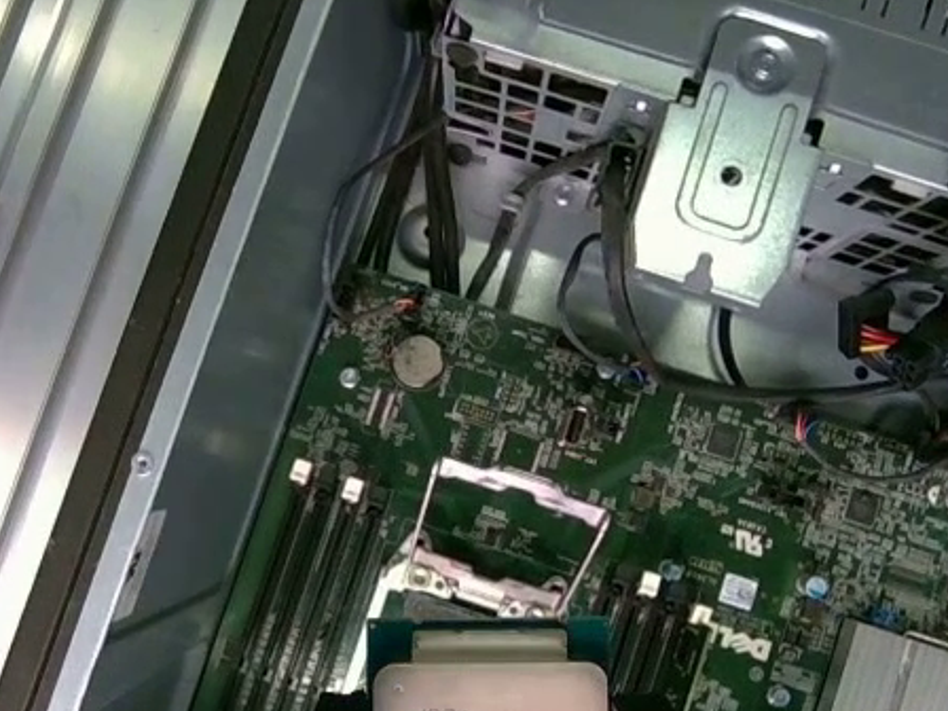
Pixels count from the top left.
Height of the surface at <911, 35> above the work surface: 10 centimetres
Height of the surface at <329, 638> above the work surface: 2 centimetres
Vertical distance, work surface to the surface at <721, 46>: 10 centimetres
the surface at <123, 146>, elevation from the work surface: 0 centimetres
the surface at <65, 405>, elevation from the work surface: 0 centimetres
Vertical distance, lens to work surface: 35 centimetres
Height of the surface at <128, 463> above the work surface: 17 centimetres
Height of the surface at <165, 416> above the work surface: 17 centimetres
